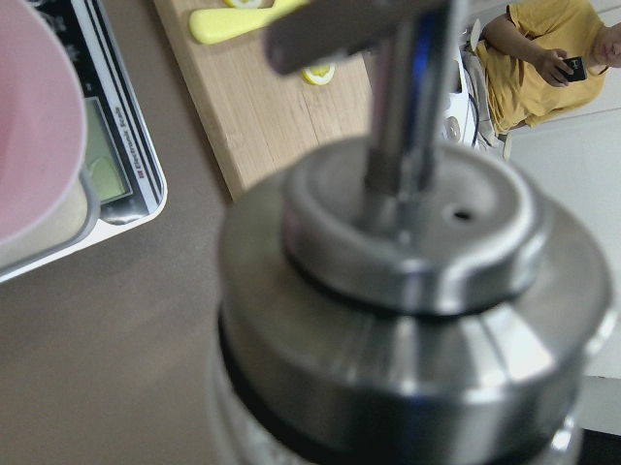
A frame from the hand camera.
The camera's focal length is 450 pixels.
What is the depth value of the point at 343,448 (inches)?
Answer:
4.8in
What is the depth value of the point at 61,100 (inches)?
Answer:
5.2in
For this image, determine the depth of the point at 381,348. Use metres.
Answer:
0.118m
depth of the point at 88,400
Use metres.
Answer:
0.247m
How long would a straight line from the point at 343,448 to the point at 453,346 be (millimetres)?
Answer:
41mm
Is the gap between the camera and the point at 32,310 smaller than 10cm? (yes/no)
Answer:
No
